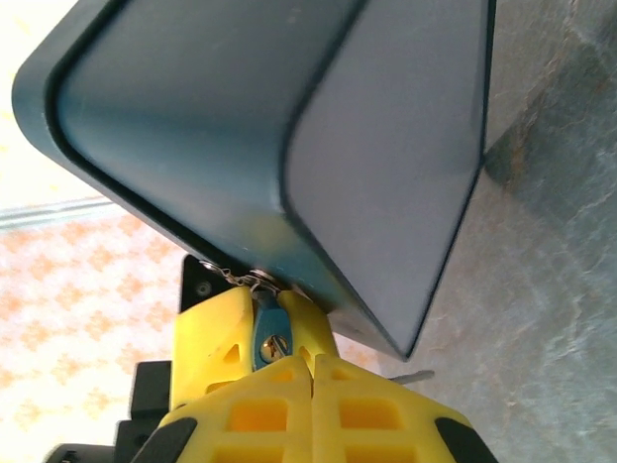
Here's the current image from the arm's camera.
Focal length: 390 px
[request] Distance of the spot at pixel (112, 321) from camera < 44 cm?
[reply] no
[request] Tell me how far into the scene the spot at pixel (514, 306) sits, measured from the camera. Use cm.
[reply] Estimated at 21.2 cm.
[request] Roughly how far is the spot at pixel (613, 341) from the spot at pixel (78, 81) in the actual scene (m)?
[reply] ~0.196 m
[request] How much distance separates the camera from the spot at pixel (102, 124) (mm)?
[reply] Around 83 mm.
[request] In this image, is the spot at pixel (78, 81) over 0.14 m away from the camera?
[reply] no
